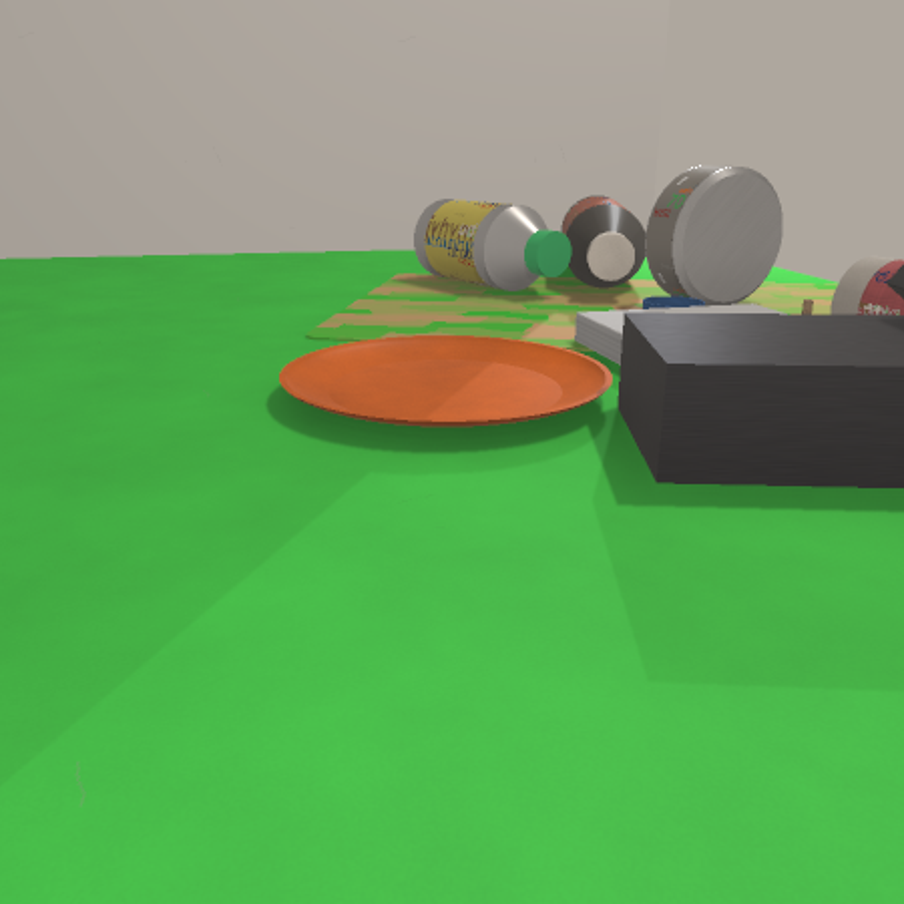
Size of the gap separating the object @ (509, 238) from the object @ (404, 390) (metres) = 0.153
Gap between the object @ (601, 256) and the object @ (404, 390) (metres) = 0.163
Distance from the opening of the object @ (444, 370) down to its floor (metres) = 0.007
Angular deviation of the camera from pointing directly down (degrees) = 70
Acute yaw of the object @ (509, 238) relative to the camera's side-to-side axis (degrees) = 54
